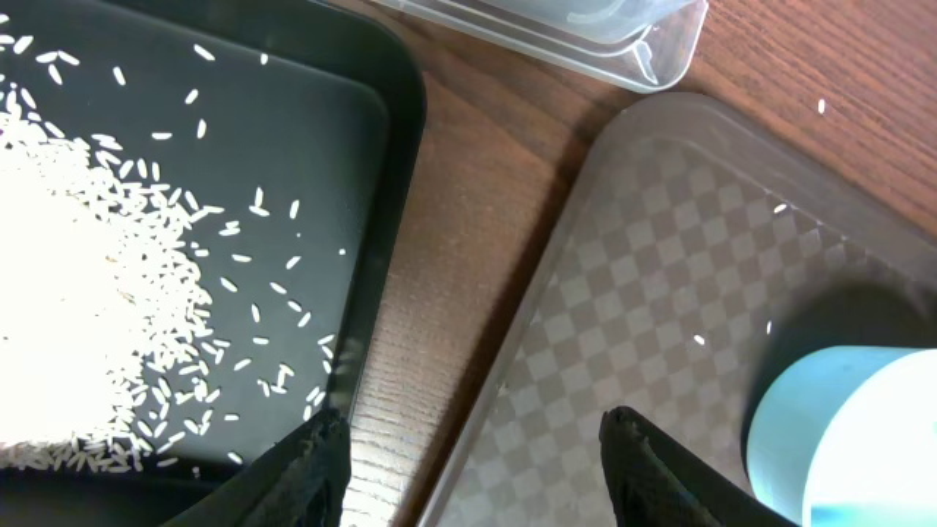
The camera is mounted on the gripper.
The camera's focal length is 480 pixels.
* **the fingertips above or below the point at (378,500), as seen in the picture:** above
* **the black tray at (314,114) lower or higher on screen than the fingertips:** higher
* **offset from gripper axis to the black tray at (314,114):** left 6cm; up 4cm
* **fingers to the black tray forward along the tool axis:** 11cm
